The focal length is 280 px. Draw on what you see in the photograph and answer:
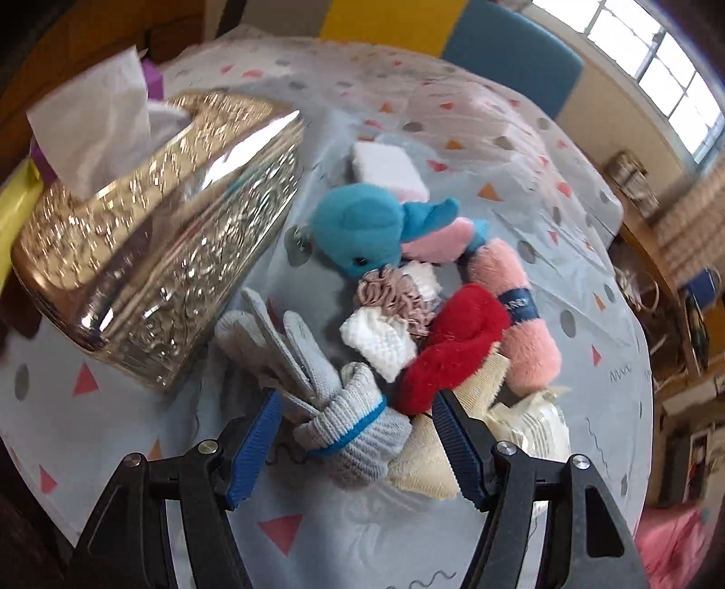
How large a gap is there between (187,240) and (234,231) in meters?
0.04

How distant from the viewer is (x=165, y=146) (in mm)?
87

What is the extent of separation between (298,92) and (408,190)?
1.054 feet

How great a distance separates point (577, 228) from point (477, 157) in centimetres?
22.8

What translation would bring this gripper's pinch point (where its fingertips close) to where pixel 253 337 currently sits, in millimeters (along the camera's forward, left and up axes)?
(8, 54, 26)

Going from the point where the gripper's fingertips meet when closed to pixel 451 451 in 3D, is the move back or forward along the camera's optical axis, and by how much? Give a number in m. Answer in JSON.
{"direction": "back", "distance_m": 0.042}

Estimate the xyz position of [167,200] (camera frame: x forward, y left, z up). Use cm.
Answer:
(8.0, 7.1, 4.3)

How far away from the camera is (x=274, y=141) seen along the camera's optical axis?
123 mm

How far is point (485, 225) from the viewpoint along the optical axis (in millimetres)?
211

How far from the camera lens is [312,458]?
0.14m

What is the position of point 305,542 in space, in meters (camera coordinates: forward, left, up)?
(0.118, 0.029, -0.129)

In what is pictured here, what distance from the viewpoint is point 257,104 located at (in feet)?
0.38

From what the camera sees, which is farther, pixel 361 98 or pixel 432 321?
pixel 361 98

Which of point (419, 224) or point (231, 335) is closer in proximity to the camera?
point (231, 335)

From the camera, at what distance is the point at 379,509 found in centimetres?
13.6

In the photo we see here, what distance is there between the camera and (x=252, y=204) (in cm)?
13.1

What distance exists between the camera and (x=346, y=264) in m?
0.18

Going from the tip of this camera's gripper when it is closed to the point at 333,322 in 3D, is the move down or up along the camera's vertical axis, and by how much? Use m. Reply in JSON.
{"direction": "up", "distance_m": 0.033}

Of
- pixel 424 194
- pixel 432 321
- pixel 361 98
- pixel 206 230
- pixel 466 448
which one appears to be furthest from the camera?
pixel 361 98

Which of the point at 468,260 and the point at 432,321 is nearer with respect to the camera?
the point at 432,321

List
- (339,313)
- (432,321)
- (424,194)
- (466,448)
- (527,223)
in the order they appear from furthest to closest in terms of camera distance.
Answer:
(527,223), (424,194), (339,313), (432,321), (466,448)

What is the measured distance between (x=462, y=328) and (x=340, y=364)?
77 millimetres

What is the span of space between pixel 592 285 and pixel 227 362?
1.423 ft

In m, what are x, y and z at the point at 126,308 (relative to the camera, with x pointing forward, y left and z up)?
(0.072, 0.080, 0.003)

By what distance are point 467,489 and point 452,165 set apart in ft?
1.06

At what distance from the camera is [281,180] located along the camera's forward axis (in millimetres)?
152

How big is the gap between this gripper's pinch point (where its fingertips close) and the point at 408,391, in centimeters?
3.1
